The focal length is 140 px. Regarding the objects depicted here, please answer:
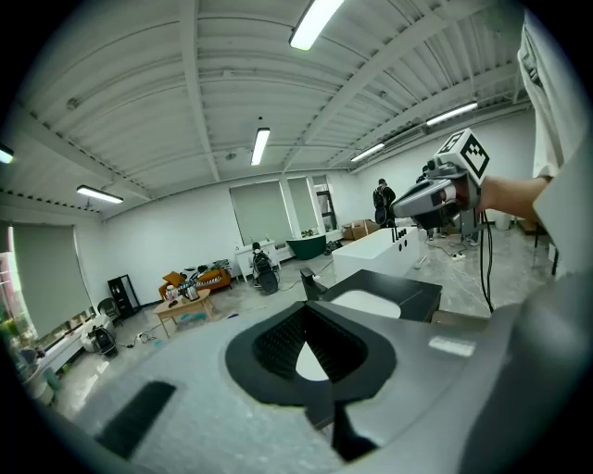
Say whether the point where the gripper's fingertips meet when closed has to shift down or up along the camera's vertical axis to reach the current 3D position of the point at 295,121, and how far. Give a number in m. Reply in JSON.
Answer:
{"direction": "up", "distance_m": 2.117}

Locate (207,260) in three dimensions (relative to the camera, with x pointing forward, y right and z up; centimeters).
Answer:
(332.9, -253.1, -71.0)

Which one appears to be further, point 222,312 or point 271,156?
point 271,156

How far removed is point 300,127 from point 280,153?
3.453 ft

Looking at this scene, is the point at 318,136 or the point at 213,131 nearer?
the point at 213,131

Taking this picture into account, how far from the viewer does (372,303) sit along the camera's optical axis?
531mm

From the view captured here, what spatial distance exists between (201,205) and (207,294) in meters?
2.622

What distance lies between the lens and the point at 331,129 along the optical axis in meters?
2.606

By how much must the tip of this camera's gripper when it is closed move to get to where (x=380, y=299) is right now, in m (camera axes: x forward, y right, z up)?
(0.424, 0.340, -0.233)

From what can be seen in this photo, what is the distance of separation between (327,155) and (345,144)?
2.525ft

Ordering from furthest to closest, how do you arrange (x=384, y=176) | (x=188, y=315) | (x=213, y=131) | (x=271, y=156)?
(x=384, y=176) → (x=271, y=156) → (x=188, y=315) → (x=213, y=131)

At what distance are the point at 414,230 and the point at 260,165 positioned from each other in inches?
156.09

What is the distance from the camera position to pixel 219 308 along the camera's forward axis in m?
2.176

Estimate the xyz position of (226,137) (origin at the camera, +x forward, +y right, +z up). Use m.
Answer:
(2.021, -1.322, 1.728)

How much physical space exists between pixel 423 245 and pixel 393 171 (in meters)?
2.884

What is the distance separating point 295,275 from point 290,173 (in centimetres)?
330.6

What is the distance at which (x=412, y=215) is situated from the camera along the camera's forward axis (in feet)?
0.620

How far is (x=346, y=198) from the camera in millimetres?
5361

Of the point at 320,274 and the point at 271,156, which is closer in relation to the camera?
the point at 320,274

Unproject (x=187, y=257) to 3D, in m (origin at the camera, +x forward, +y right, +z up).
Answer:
(3.093, -3.005, -0.624)

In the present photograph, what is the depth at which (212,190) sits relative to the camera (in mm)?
3447

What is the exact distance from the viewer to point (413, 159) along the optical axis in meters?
3.293

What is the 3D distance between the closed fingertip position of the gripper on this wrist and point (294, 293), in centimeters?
235.5

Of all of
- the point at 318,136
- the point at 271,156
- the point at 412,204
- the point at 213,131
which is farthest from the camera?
the point at 271,156

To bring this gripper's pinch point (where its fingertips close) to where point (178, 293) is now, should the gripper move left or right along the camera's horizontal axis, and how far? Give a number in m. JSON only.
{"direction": "left", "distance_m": 2.025}

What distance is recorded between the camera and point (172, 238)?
2.926 meters

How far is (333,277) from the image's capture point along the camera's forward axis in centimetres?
248.0
